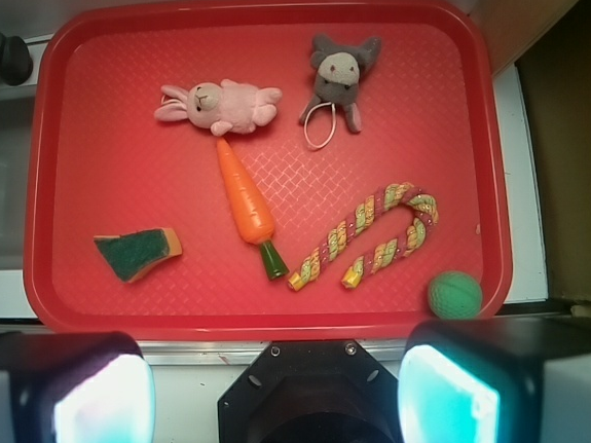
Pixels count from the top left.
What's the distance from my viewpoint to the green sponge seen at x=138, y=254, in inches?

10.2 inches

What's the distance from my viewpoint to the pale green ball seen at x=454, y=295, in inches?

10.7 inches

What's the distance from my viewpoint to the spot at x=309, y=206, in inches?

11.8 inches

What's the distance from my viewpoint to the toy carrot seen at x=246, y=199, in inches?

10.9 inches

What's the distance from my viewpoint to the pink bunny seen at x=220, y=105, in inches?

11.0 inches

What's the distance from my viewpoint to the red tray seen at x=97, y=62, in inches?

12.5 inches

